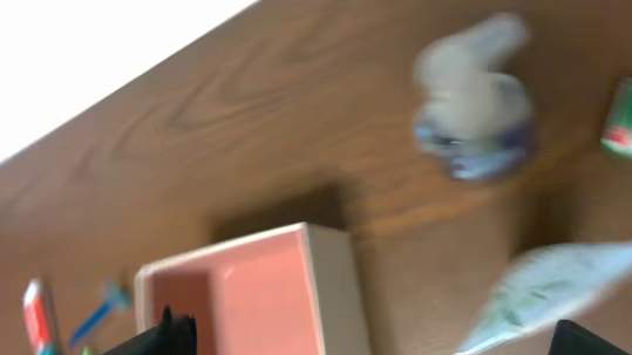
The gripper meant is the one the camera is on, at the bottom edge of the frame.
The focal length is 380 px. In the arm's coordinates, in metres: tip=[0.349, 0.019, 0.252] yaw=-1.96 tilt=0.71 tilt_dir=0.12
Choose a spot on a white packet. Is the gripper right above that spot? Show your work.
White packet: pixel (561, 277)
Going straight down, the gripper lands at: (488, 298)
Offset right in the image ~ 0.048 m
Offset up in the image ~ 0.018 m
Image right, in the arm's axes = (cos(yaw), sin(yaw)) = (cos(-1.96), sin(-1.96)) = (-0.379, -0.925)
Image up, in the arm's axes = (-sin(yaw), cos(yaw)) = (0.925, -0.379)
Move = offset right * image right + offset up * image up = 0.048 * (-0.379, -0.925) + 0.018 * (0.925, -0.379) = (-0.002, -0.051) m
New position = tip + move = (0.349, 0.019) + (-0.002, -0.051) = (0.347, -0.032) m
Distance to move = sqrt((-0.002)**2 + (-0.051)**2) = 0.051 m
Lined up (within 0.02 m)? 0.051 >= 0.02, so no
